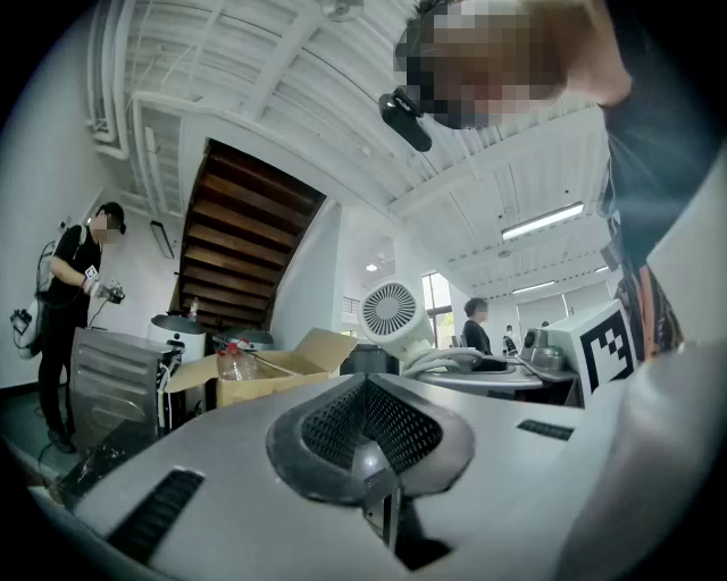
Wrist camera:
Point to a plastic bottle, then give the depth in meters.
(236,363), 0.83 meters
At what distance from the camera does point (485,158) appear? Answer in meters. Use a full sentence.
By my estimate, point (485,158) is 1.15 meters from the camera.
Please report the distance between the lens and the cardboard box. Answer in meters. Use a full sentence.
Looking through the camera, the cardboard box is about 1.16 meters away.
